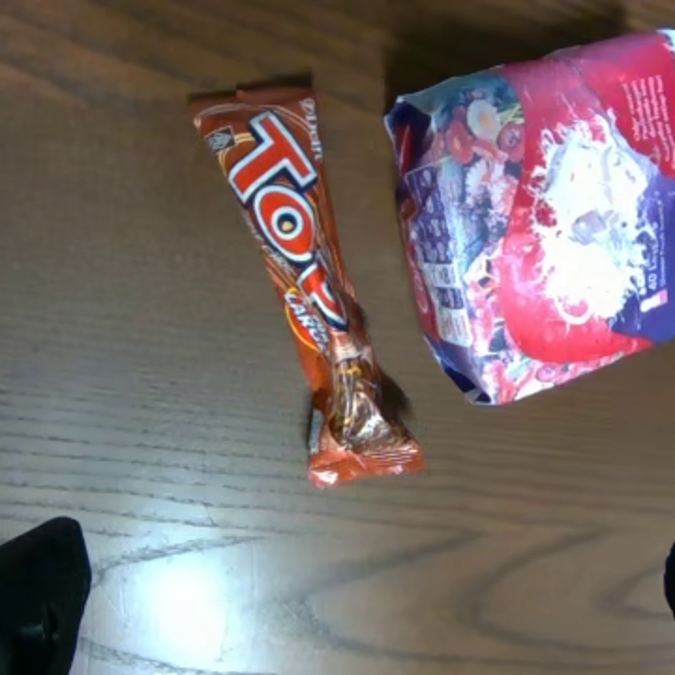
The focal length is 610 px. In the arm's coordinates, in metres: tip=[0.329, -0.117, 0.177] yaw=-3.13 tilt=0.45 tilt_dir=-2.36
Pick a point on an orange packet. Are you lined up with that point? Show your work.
Orange packet: at (255, 124)
Going straight down, the gripper lands at: (238, 352)
Error right in the image ≈ 0.005 m
Error up in the image ≈ 0.093 m
Image right, in the arm's axes = (cos(yaw), sin(yaw)) = (cos(-3.13), sin(-3.13)) = (-1.000, -0.012)
Image up, in the arm's axes = (-sin(yaw), cos(yaw)) = (0.012, -1.000)
Move = error right × image right + error up × image up = 0.005 × (-1.000, -0.012) + 0.093 × (0.012, -1.000) = (-0.004, -0.093) m
Goal = tip + move = (0.329, -0.117) + (-0.004, -0.093) = (0.325, -0.210) m
Distance to move = √((-0.004)² + (-0.093)²) = 0.093 m
Lined up (within 0.02 m)? 0.093 ≥ 0.02, so no
